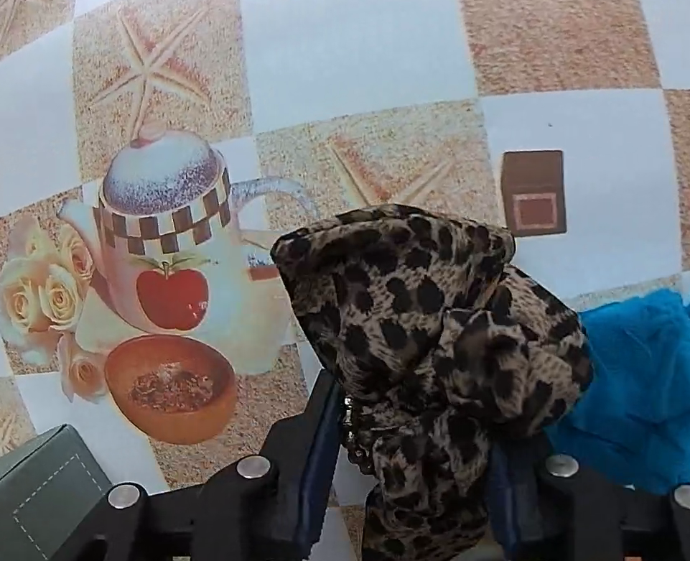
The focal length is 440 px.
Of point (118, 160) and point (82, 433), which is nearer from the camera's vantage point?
point (118, 160)

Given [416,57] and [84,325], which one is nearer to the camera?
[416,57]

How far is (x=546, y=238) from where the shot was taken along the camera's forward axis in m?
0.120

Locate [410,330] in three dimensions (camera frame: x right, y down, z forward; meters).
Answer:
(0.013, 0.010, 0.090)

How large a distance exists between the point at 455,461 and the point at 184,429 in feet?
0.327

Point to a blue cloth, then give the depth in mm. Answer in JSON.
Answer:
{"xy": [661, 393], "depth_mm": 80}

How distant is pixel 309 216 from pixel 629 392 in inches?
3.89

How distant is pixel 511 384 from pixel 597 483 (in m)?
0.026

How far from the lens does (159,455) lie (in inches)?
5.74

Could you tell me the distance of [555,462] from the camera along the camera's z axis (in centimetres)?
7.4

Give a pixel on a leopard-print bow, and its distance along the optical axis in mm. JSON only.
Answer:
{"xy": [431, 350], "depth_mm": 88}

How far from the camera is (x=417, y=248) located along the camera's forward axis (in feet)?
0.308

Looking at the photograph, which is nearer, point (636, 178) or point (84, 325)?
point (636, 178)

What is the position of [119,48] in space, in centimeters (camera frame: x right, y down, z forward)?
(-7.8, -7.5, 11.9)

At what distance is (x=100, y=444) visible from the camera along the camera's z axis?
0.148m

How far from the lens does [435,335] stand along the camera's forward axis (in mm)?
88

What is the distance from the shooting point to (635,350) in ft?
0.295

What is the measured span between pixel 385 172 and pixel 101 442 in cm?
14.7

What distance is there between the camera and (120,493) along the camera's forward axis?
0.232ft
